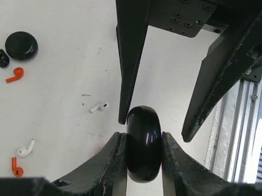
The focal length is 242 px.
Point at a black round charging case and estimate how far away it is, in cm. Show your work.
Pixel: (143, 152)
Opposite edges: (144, 105), (144, 182)
Size in the image = 182 - 105 = 77 px
Real size: about 4.7 cm
Distance = focal length * real size / size in the image = 242 * 4.7 / 77 = 14.8 cm
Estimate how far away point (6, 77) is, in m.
0.39
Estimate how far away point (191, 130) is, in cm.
16.3
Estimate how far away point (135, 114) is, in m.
0.15
